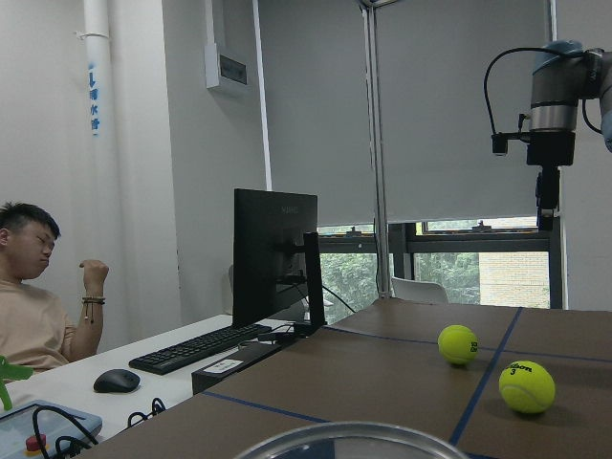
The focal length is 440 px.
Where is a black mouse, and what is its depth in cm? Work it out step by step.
Pixel: (118, 380)
Edges: (96, 381), (139, 381)
Apparent span = 139 − 96 = 43 px
True span ≈ 9.7 cm
Distance = focal length × true span ÷ apparent span = 440 × 9.7 ÷ 43 = 99.3 cm
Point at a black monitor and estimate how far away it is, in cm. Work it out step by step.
Pixel: (277, 262)
Edges: (278, 192), (278, 311)
Apparent span = 311 − 192 = 119 px
True span ≈ 31.2 cm
Distance = focal length × true span ÷ apparent span = 440 × 31.2 ÷ 119 = 115.4 cm
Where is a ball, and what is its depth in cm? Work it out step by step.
Pixel: (526, 382)
Edges: (527, 360), (527, 412)
Apparent span = 412 − 360 = 52 px
True span ≈ 6.6 cm
Distance = focal length × true span ÷ apparent span = 440 × 6.6 ÷ 52 = 55.8 cm
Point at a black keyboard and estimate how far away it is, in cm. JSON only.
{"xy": [164, 360], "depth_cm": 116.6}
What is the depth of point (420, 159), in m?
2.531
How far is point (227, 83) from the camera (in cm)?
258.3
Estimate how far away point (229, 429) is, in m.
0.594
